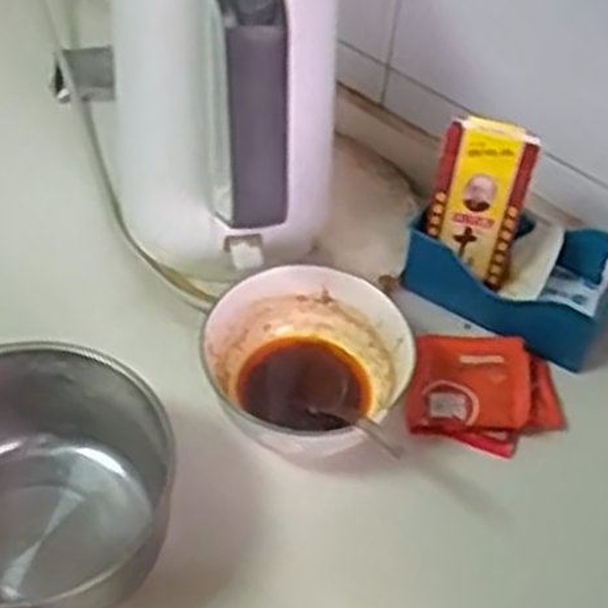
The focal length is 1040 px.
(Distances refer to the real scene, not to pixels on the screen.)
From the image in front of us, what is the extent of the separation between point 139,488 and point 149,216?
0.193 m

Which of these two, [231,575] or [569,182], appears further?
[569,182]

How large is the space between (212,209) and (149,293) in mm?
94

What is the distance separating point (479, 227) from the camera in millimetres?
680

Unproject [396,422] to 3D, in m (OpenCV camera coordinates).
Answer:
(0.059, 0.075, 0.658)

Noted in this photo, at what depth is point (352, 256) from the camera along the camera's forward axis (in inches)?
28.47

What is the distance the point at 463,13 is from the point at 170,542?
0.390 metres

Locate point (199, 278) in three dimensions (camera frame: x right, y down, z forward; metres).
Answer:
(-0.069, -0.016, 0.695)

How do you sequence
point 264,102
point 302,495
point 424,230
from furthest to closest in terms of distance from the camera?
point 424,230
point 302,495
point 264,102

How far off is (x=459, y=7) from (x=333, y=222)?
0.545 ft

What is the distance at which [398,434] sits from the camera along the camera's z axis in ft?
2.155

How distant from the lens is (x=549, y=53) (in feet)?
2.258

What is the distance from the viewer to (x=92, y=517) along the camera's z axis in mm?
605

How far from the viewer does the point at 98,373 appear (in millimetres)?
591

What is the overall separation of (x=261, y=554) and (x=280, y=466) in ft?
0.168

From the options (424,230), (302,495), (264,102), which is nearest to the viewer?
(264,102)

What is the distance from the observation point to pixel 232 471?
592 mm

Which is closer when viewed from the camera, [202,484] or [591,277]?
[202,484]

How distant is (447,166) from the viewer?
650 millimetres

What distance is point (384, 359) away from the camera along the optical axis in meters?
0.658

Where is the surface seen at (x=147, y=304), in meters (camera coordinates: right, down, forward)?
(-0.108, 0.000, 0.715)

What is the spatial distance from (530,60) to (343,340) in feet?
0.733

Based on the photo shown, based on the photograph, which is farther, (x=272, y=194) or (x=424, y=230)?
(x=424, y=230)
